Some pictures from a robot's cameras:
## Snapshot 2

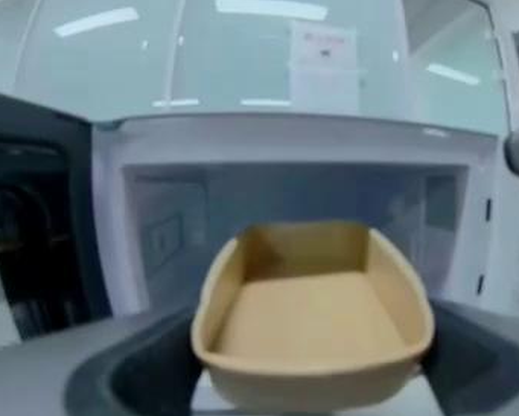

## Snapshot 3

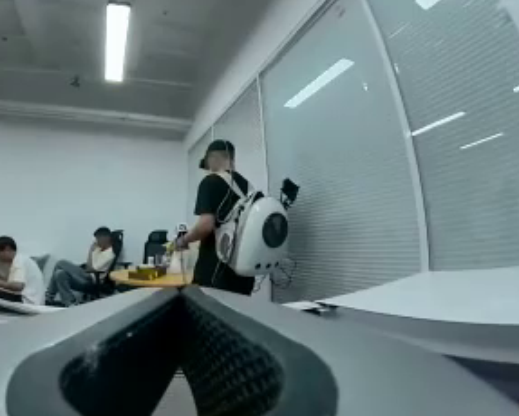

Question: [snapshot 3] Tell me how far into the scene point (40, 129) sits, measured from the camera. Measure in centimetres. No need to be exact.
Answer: 283 cm

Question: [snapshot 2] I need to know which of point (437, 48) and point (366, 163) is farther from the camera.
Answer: point (437, 48)

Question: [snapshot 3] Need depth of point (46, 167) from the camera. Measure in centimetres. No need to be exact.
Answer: 285 cm

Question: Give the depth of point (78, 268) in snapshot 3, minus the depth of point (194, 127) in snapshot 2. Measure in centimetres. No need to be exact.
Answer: 261 cm

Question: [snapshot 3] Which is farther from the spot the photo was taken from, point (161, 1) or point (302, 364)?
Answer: point (161, 1)

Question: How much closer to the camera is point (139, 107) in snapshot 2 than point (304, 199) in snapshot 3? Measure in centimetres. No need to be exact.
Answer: 69 cm

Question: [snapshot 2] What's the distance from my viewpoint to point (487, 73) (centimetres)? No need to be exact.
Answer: 88 cm

